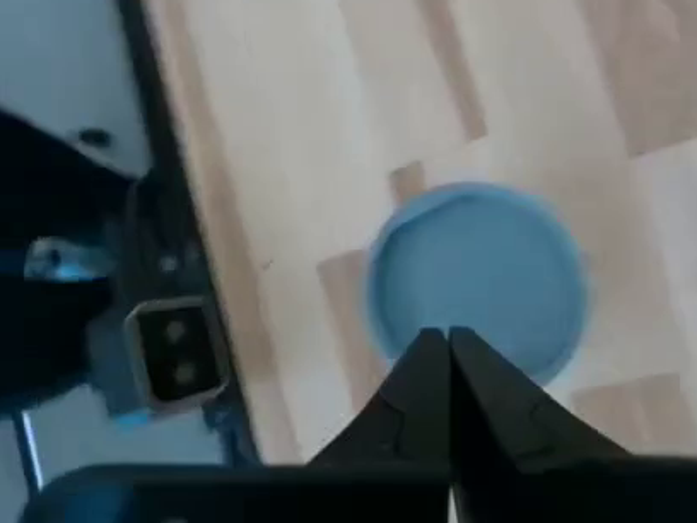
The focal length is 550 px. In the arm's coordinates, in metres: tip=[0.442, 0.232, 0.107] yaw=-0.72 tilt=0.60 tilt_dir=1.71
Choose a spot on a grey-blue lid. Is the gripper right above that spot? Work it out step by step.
Grey-blue lid: pixel (479, 282)
Going straight down, the gripper lands at: (502, 333)
Error right in the image ≈ -0.007 m
Error up in the image ≈ 0.014 m
Image right, in the arm's axes = (cos(yaw), sin(yaw)) = (cos(-0.72), sin(-0.72)) = (0.752, -0.659)
Image up, in the arm's axes = (-sin(yaw), cos(yaw)) = (0.659, 0.752)
Move = error right * image right + error up * image up = -0.007 * (0.752, -0.659) + 0.014 * (0.659, 0.752) = (0.004, 0.015) m
Target = tip + move = (0.442, 0.232) + (0.004, 0.015) = (0.446, 0.247) m
Distance to move = sqrt(0.004^2 + 0.015^2) = 0.016 m
Lined up (within 0.02 m)? 0.016 < 0.02, so yes
